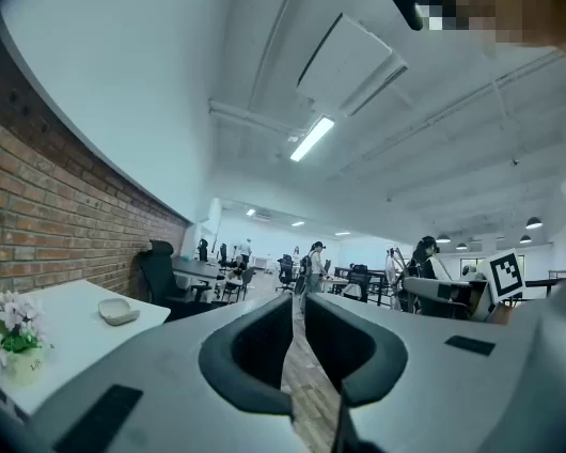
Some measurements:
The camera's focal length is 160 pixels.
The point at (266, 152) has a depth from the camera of 3.33 m.
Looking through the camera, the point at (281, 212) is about 3.78 m away.
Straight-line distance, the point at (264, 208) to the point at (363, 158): 2.51 m.
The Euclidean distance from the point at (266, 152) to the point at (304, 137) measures 1.36 m.
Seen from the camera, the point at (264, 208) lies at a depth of 3.70 m.
